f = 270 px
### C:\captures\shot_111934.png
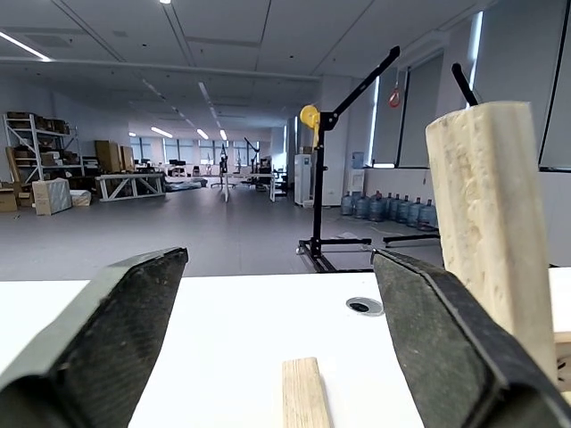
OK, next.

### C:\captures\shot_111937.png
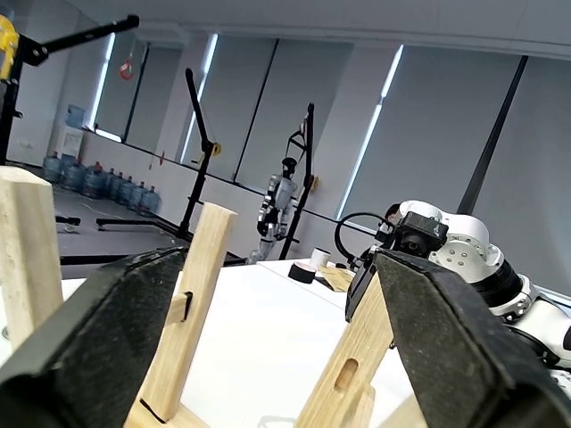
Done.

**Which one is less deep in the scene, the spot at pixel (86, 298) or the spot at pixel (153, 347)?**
spot at pixel (86, 298)

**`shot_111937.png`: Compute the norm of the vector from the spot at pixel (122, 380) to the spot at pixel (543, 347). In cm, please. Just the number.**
39.6

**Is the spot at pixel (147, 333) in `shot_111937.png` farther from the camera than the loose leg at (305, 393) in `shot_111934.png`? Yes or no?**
no

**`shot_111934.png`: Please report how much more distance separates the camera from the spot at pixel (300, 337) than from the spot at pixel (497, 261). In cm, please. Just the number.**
23.3

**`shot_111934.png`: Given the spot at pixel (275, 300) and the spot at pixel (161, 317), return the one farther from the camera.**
spot at pixel (275, 300)

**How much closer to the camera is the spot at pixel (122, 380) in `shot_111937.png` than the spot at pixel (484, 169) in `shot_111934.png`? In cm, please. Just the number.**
4.2

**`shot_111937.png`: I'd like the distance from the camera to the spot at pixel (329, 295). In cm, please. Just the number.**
87.2

